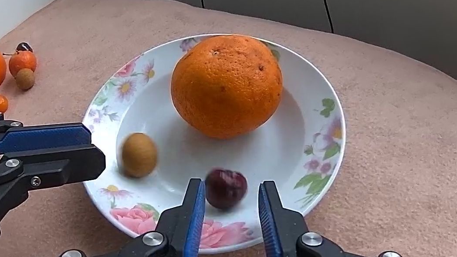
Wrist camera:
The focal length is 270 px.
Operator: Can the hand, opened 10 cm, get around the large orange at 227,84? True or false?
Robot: True.
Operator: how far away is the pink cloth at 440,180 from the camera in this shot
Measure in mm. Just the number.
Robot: 154
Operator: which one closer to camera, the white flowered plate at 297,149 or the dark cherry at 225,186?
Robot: dark cherry
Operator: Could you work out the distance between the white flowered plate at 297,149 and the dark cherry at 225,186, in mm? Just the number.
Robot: 55
